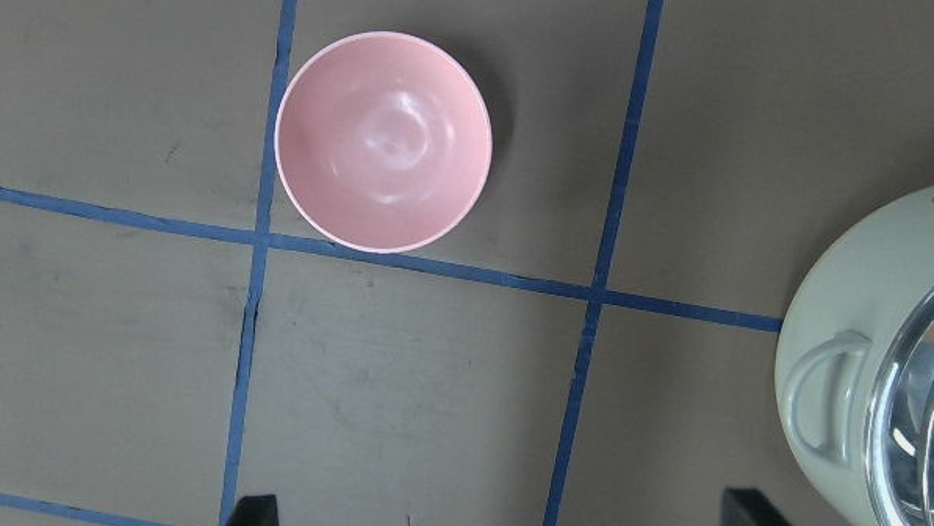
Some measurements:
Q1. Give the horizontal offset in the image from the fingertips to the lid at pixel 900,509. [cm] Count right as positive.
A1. 23.4

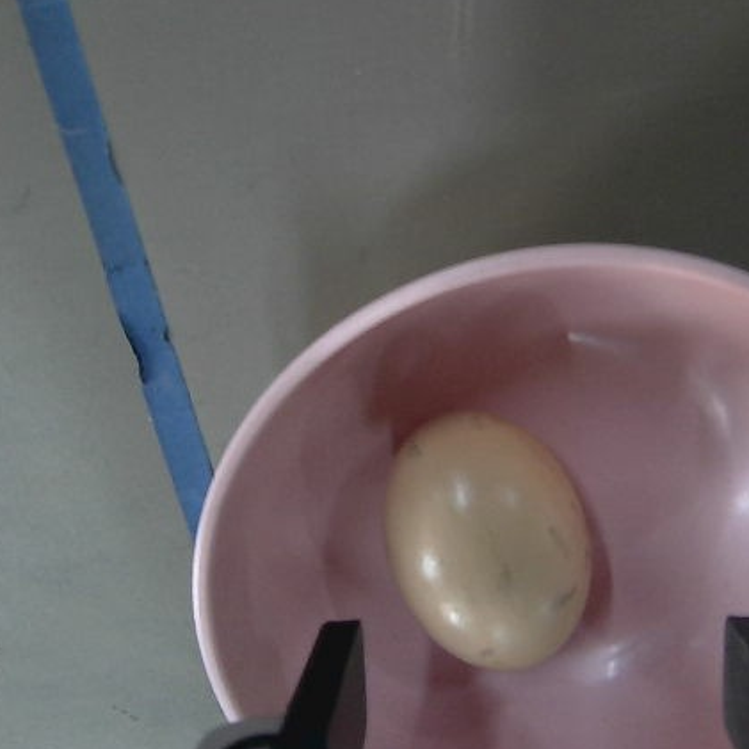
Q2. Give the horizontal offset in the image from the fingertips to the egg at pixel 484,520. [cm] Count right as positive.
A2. -1.1

